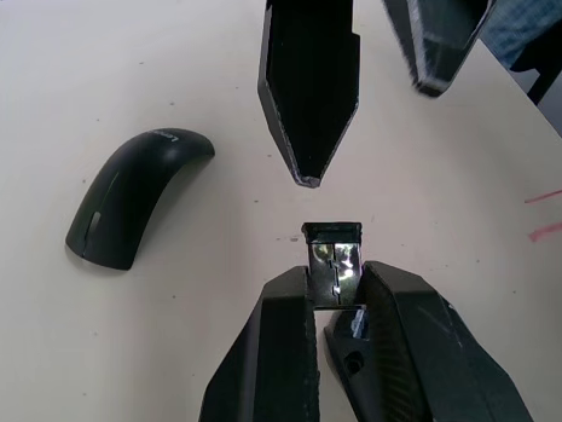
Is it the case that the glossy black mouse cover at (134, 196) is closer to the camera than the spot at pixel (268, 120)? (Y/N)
N.
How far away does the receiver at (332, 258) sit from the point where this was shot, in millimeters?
Maybe 107 millimeters.
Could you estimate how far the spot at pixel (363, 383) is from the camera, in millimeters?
187 millimeters.
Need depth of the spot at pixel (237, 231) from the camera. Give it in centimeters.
It's 28.1 centimeters away.
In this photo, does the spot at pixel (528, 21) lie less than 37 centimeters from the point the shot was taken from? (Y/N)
N.
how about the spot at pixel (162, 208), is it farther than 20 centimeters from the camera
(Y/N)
Y.
